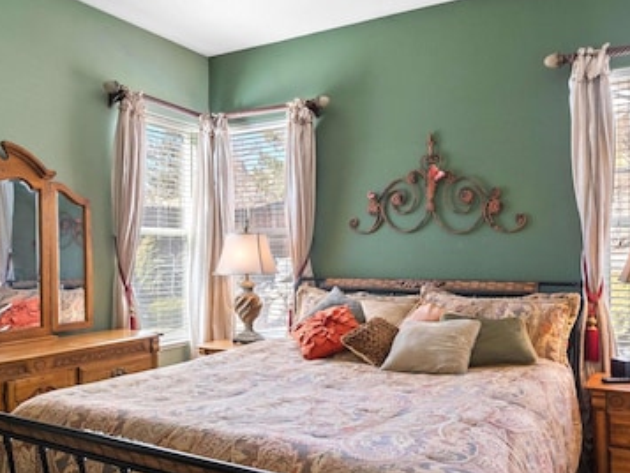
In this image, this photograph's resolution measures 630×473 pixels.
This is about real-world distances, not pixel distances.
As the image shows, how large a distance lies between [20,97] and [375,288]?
8.45ft

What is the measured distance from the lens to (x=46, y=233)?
12.0 feet

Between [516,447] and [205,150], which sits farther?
[205,150]

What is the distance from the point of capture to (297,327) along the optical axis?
3.69m

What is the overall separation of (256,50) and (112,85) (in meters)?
1.33

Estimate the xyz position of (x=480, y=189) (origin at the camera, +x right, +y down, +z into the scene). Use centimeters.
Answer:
(108, -30, 396)

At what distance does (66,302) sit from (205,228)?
1357 mm

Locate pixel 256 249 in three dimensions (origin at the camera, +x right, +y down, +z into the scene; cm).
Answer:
(-43, 10, 432)

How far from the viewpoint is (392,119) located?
4.29 meters

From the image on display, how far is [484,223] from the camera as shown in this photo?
3.94 meters

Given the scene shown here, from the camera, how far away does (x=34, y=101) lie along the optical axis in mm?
3673

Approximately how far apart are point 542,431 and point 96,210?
10.3 feet

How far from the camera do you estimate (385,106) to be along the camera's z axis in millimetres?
4324

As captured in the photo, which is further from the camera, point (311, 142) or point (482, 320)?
point (311, 142)

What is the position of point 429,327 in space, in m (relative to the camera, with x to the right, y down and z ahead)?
(0.59, 0.47, 3.07)

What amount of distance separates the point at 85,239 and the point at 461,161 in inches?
101

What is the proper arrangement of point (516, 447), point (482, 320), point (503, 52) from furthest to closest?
point (503, 52)
point (482, 320)
point (516, 447)

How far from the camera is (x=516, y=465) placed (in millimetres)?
1817

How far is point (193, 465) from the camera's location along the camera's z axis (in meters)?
1.56

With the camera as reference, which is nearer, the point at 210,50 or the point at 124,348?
the point at 124,348

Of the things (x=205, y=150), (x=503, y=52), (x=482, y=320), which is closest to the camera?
(x=482, y=320)

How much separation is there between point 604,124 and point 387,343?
1.78 m

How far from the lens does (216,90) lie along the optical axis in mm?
5111
